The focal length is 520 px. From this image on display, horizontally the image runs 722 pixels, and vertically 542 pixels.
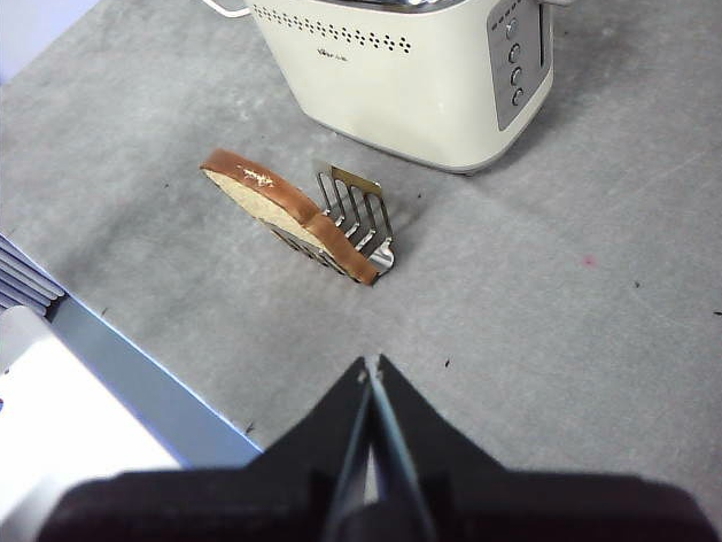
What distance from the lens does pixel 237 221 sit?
52.7 centimetres

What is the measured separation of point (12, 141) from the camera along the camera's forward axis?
741mm

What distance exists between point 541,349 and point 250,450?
0.783 ft

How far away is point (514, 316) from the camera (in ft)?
1.27

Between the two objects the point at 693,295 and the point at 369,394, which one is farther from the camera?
the point at 693,295

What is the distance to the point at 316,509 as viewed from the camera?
0.204 ft

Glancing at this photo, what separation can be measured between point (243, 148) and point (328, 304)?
240 millimetres

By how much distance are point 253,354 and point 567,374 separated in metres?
0.25

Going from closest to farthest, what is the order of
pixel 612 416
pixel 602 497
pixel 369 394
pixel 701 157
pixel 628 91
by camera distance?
pixel 602 497, pixel 369 394, pixel 612 416, pixel 701 157, pixel 628 91

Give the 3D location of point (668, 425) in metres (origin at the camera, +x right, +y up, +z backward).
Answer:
(0.192, -0.096, -0.321)

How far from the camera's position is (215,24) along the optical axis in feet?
2.43

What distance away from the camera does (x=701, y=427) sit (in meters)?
0.32

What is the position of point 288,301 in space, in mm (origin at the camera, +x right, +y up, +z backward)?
(-64, -27, -459)

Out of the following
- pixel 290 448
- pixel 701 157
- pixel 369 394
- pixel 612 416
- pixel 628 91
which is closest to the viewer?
pixel 290 448

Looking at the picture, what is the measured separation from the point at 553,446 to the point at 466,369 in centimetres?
7.7

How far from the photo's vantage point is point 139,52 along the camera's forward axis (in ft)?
2.50

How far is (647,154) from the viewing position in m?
0.42

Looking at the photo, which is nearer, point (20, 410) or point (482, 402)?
point (482, 402)

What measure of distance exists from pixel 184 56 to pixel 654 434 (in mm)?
705

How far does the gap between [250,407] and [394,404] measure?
0.34 metres

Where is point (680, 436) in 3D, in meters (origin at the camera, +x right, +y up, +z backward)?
(0.196, -0.102, -0.316)

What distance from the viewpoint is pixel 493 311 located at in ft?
1.30
